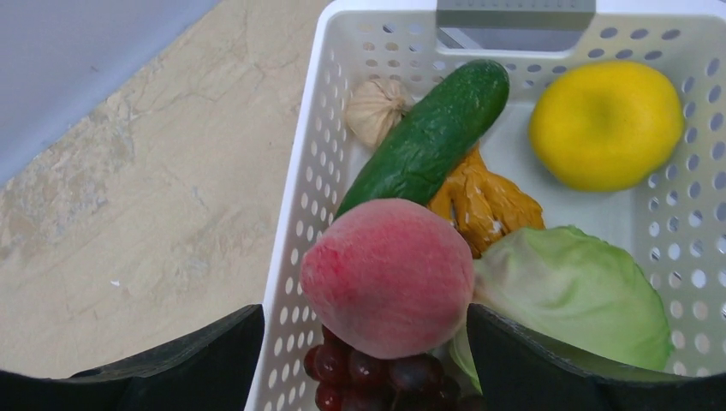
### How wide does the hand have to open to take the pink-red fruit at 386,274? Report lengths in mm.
Approximately 70 mm.

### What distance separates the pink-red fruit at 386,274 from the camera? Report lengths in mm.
Roughly 138 mm from the viewpoint.

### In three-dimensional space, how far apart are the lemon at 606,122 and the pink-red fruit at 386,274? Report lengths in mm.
About 146 mm.

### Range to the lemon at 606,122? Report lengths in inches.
I'd say 8 in.

